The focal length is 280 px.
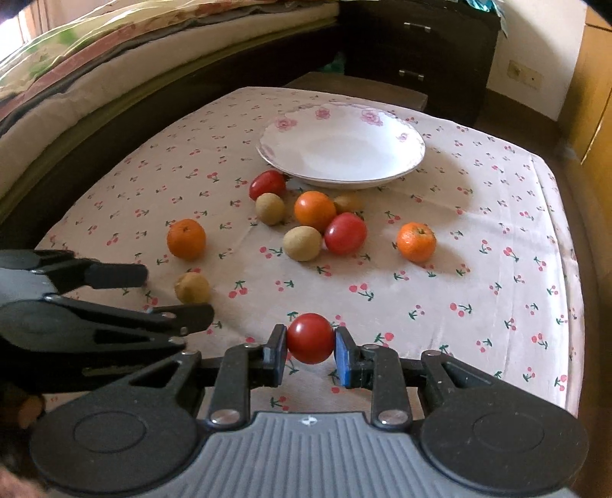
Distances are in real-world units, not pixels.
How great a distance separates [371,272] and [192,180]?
8.72 inches

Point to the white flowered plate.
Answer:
[401, 162]

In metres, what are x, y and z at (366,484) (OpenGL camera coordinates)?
(0.010, -0.038, -0.038)

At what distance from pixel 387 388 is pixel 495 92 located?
1.489m

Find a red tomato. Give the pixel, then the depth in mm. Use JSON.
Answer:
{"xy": [310, 338], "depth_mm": 134}

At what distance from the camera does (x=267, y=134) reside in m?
0.299

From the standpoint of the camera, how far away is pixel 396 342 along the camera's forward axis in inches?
7.33

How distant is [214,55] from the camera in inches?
17.29

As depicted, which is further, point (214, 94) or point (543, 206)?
point (214, 94)

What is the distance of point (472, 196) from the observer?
0.273 meters

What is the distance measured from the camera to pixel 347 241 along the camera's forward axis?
218 millimetres

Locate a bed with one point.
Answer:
(96, 77)

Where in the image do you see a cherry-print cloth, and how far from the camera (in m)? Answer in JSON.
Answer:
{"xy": [477, 268], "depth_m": 0.218}

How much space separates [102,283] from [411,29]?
1.094 meters

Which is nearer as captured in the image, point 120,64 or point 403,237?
point 403,237

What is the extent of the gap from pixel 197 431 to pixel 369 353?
0.229ft

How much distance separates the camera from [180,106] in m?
0.413

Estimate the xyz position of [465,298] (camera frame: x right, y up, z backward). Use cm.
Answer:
(12.4, -2.6, -20.2)

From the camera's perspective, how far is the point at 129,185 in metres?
0.296

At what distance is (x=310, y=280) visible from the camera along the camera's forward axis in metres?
0.219

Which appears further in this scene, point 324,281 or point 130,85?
point 130,85
